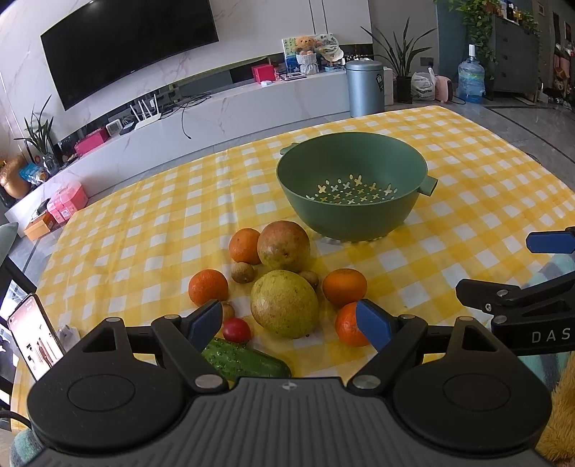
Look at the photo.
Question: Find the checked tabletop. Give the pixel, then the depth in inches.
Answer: column 144, row 223, 17.8 in

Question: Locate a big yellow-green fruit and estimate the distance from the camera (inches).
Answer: column 284, row 305, 8.9 in

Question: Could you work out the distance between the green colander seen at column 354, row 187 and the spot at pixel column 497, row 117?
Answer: 87.5 in

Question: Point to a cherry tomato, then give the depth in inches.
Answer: column 237, row 331, 9.9 in

